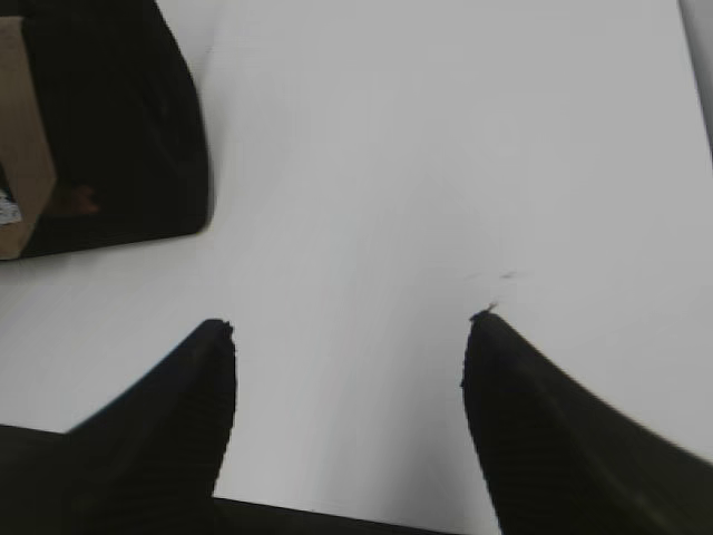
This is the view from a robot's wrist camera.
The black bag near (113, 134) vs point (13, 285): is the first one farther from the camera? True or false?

false

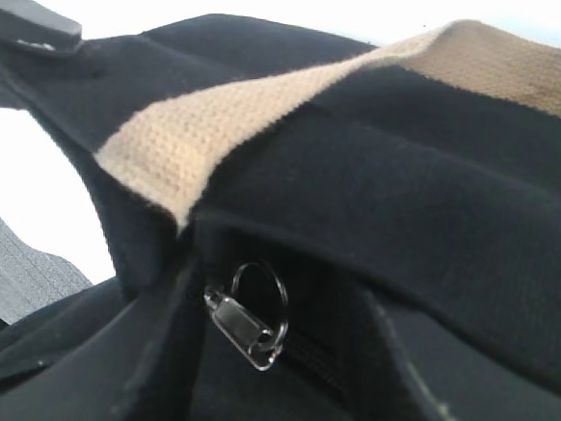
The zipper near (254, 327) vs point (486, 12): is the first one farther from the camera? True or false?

false

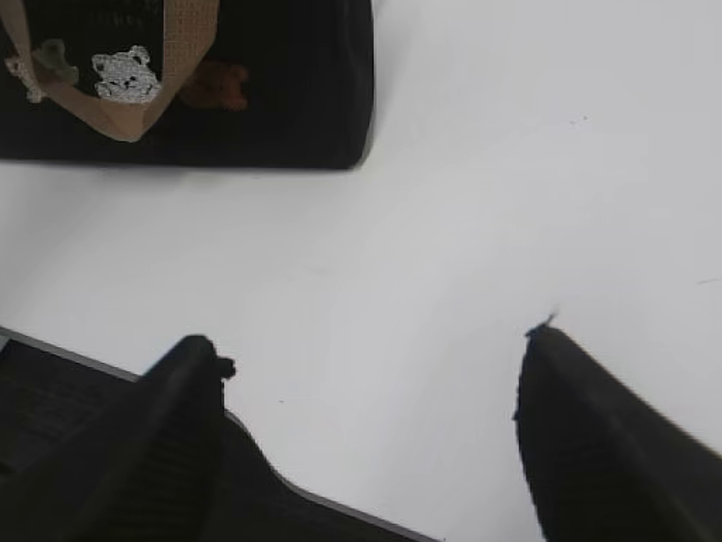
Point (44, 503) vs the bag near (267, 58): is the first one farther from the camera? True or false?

false

